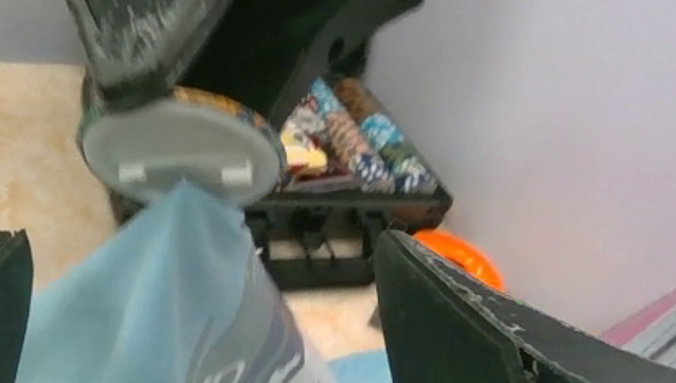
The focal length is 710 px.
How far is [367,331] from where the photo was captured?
0.608 metres

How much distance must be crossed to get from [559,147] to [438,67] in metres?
0.165

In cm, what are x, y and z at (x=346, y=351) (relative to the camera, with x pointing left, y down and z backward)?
(-0.4, 12.7, -58.0)

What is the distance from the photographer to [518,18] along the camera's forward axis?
2.284ft

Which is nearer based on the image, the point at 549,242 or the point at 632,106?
the point at 632,106

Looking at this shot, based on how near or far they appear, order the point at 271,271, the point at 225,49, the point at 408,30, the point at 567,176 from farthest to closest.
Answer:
the point at 408,30
the point at 567,176
the point at 271,271
the point at 225,49

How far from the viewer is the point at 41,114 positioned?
2.097 feet

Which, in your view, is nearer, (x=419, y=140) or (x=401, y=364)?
(x=401, y=364)

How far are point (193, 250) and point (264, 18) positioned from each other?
8.1 cm

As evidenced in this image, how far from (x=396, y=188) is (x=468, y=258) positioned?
0.094 metres

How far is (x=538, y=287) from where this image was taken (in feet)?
2.317

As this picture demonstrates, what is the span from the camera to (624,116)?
62.8 cm

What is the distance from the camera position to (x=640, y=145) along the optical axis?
61.9 centimetres

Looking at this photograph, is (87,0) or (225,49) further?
(225,49)

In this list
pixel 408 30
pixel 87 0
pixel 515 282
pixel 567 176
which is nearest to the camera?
pixel 87 0

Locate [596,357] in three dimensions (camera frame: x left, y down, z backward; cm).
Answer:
(-3.1, 2.0, -9.3)

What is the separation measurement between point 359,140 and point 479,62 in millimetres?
148

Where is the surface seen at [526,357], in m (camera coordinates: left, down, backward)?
(-0.022, 0.020, -0.090)

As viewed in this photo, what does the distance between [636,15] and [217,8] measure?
0.554 metres

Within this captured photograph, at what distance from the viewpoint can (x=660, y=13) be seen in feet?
1.958

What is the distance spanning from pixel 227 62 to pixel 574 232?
543 mm

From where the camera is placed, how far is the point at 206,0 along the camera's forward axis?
0.132 meters

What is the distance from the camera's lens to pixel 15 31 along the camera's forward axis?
72.5cm
